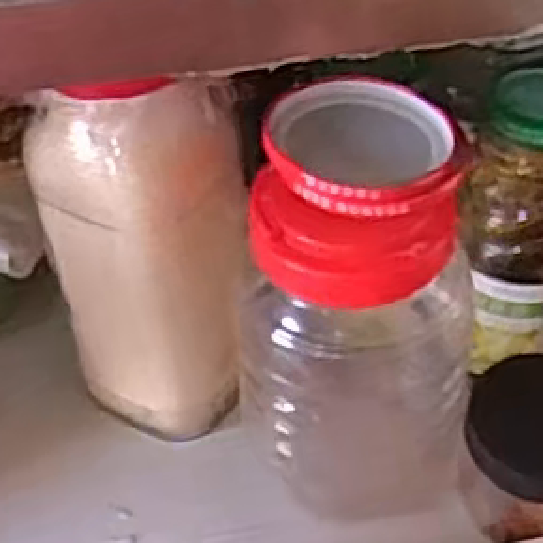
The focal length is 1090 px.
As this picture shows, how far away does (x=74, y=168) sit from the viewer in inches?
16.73

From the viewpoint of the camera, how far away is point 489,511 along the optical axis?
491mm

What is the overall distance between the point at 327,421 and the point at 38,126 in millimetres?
185

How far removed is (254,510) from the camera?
494mm

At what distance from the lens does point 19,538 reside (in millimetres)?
488

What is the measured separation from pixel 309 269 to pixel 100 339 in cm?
13.6

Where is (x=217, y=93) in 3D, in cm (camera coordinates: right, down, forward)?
(-2.1, -6.9, 41.9)

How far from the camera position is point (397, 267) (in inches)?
15.38

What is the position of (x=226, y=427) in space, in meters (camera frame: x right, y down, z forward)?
(-0.021, 0.075, 0.535)

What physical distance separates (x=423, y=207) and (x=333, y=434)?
0.15 meters

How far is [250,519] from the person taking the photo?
49.0 centimetres

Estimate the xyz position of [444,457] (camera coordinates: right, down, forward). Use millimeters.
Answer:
(80, 86, 505)

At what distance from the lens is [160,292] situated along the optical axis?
45.6 cm

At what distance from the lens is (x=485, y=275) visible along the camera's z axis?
480 mm

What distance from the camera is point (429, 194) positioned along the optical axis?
1.287 ft
